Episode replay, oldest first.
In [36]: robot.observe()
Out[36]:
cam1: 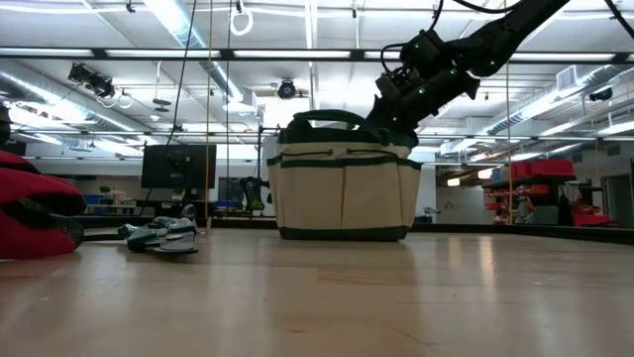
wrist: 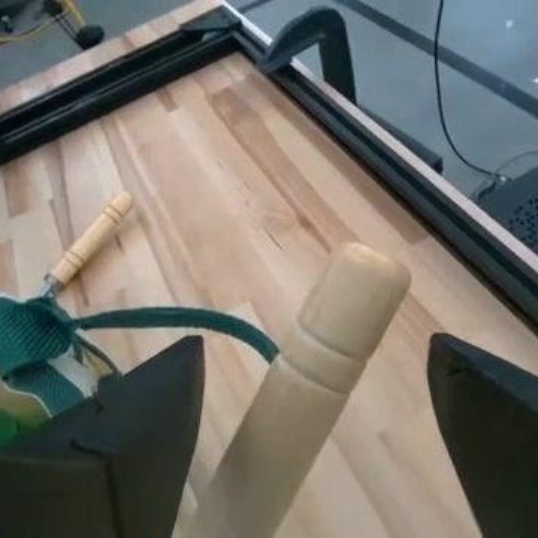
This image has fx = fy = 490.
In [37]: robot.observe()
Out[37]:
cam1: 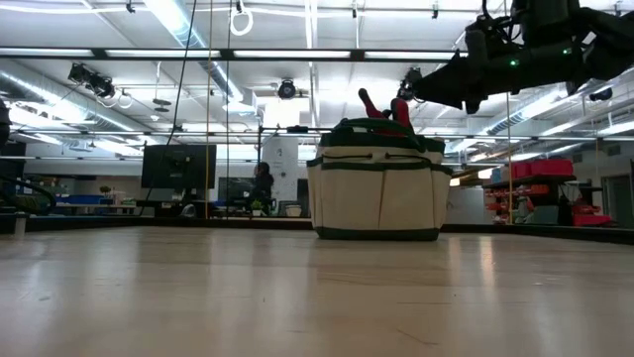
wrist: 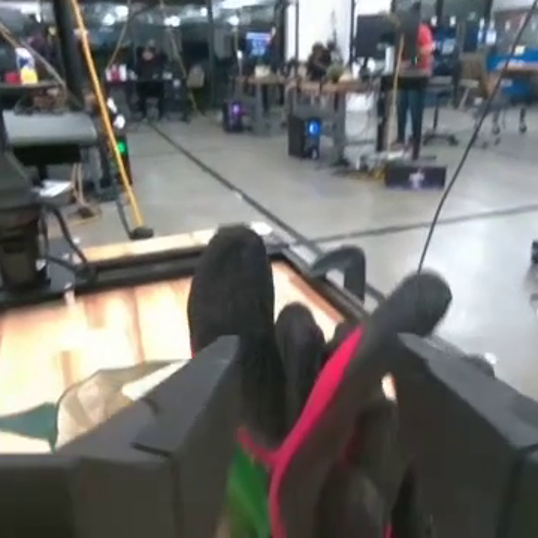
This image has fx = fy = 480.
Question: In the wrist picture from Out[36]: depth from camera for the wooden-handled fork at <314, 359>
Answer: approximately 9.5 centimetres

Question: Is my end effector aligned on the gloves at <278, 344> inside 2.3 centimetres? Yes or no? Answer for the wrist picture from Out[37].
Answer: no

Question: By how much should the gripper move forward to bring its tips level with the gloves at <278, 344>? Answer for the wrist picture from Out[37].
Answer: approximately 6.6 centimetres

